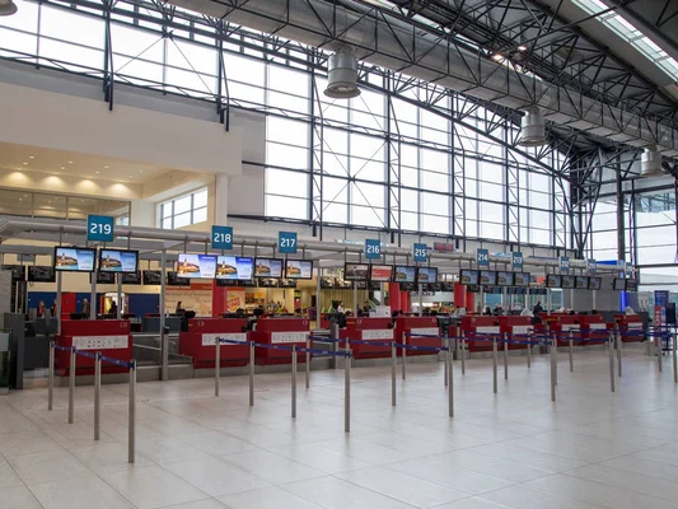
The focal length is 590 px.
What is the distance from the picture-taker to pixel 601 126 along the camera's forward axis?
20972 mm

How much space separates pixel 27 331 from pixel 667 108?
28240 millimetres

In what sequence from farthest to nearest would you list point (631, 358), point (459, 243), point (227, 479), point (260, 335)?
point (459, 243), point (631, 358), point (260, 335), point (227, 479)

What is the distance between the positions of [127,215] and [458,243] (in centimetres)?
1791

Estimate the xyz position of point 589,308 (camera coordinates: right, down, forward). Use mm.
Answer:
(13290, 2868, 31440)

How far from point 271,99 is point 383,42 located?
1339cm

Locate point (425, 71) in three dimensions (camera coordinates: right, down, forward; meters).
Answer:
(2.33, -4.92, 15.89)

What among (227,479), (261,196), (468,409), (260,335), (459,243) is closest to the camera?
(227,479)

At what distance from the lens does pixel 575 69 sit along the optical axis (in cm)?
2398

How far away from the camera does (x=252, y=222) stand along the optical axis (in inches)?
1038

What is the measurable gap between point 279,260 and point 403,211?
16854 millimetres

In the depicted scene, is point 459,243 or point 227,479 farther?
point 459,243

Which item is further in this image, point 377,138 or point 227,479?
point 377,138

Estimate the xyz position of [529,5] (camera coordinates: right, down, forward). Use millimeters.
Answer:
(5804, -7570, 18001)

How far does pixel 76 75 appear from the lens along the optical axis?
2196 cm

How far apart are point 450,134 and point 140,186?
17.5m

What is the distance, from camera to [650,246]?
123 ft

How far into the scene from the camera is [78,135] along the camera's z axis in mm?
20273

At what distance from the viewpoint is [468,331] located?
18.8 metres

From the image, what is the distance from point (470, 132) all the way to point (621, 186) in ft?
38.2

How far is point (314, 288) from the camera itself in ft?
110

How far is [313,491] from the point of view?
16.3 ft

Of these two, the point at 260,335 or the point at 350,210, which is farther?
the point at 350,210
